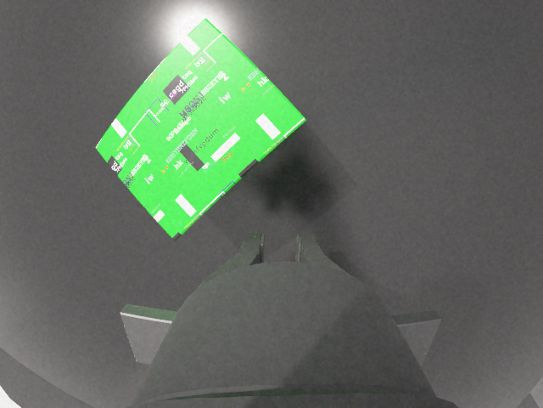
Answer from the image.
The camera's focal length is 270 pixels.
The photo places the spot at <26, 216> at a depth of 0.22 meters.
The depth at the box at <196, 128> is 0.11 meters.
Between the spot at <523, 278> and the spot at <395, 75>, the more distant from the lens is the spot at <523, 278>.
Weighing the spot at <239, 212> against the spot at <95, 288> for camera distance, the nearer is the spot at <239, 212>.
